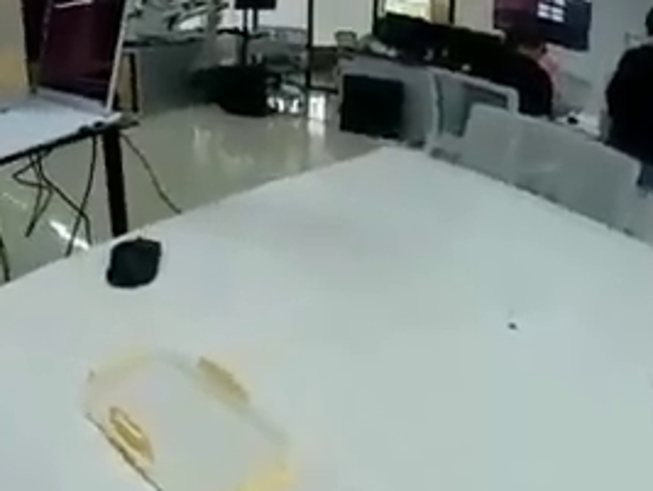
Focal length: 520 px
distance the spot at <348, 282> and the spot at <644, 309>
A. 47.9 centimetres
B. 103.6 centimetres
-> A
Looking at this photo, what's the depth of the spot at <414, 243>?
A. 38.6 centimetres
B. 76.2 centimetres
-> B
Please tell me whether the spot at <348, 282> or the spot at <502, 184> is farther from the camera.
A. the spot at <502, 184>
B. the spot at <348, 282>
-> A
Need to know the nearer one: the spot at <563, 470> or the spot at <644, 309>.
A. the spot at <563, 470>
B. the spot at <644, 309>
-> A
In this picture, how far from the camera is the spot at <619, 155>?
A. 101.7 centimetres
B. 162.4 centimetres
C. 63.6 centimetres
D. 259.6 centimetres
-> A
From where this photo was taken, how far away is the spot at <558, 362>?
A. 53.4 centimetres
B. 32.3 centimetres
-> A
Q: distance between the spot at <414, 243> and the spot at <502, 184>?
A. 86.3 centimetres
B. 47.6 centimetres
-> B
